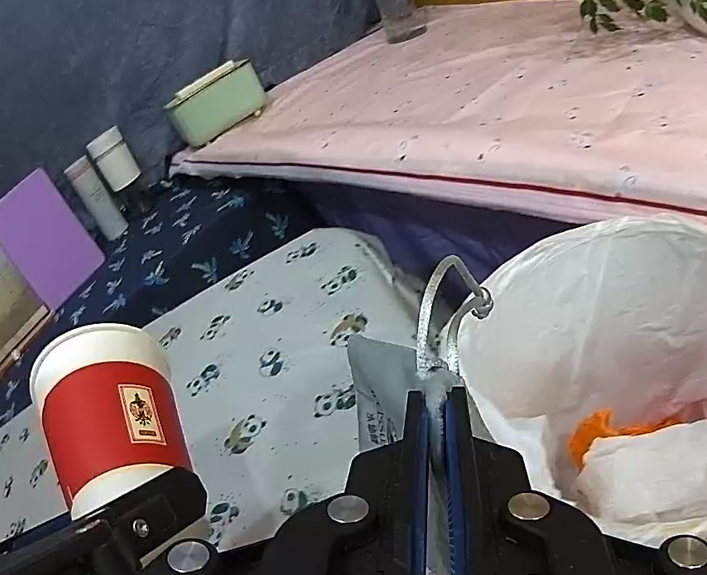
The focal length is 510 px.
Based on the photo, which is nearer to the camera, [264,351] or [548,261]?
[548,261]

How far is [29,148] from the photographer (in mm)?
900

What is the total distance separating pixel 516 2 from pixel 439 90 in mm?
538

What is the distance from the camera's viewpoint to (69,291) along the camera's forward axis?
902 millimetres

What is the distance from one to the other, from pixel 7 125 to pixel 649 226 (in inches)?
43.95

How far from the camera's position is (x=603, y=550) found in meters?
0.06

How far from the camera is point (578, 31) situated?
66.7 centimetres

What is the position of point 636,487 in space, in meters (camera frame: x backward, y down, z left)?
(-0.288, 0.137, -0.185)

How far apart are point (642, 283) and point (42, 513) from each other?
584 mm

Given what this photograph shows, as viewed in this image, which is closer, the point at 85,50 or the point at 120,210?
the point at 85,50

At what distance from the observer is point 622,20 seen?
0.66 metres

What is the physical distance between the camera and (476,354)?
32.5cm

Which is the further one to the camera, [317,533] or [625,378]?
[625,378]

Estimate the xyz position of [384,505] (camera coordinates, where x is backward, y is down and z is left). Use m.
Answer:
(-0.082, 0.037, -0.004)

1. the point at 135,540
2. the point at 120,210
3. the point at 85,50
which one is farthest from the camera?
the point at 120,210

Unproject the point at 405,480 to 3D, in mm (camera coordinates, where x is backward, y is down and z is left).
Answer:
(-87, 34, -8)

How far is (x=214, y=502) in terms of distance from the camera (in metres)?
0.33

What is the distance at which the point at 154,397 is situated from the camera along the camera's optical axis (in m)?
0.19

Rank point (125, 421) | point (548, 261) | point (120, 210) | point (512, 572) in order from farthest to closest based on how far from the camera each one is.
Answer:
point (120, 210)
point (548, 261)
point (125, 421)
point (512, 572)

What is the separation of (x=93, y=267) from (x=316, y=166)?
0.57 meters

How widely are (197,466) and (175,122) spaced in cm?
80.9

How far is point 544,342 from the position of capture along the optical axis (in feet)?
1.28

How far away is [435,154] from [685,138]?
240mm
